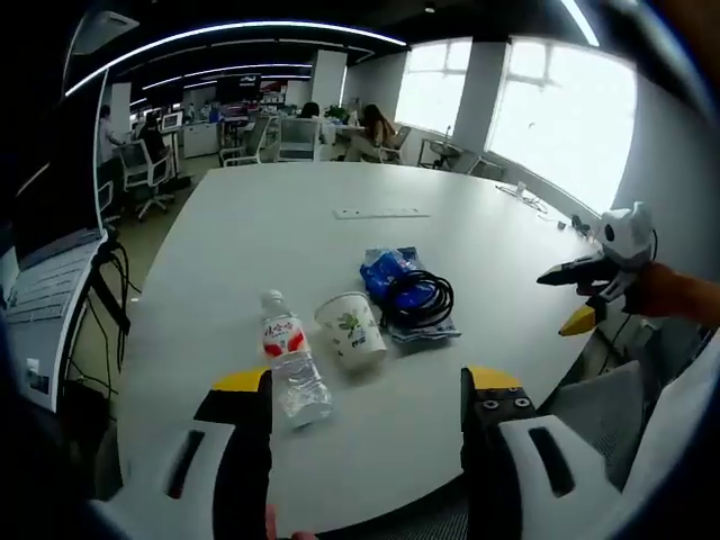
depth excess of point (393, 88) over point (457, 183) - 276 cm
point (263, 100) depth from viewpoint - 467 cm
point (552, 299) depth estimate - 46 cm
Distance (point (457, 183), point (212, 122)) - 545 cm
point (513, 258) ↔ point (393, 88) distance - 498 cm
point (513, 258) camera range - 59 cm
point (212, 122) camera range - 367 cm
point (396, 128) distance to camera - 296 cm
